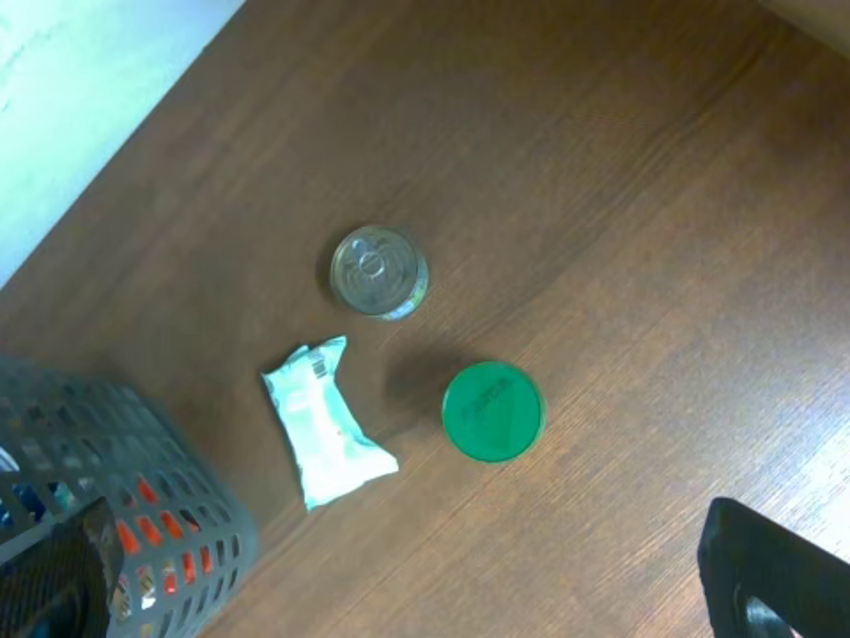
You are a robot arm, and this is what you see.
<question>How much reach is still needed along the approach axis to get level with the green-lidded jar at column 494, row 408? Report lengths in mm. Format: JSON</question>
<answer>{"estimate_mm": 245}</answer>
<question>What's the distance to the pale mint packet from the camera position? Report lengths in mm. Format: JSON</question>
<answer>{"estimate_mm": 452}</answer>
<question>Is the gripper more to the left than the pale mint packet is? Format: JSON</question>
<answer>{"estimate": false}</answer>
<question>Is the green-lidded jar at column 494, row 408 left or right of the gripper, and by how much? Report lengths in mm. Format: JSON Count right as positive.</question>
<answer>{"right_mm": 52}</answer>
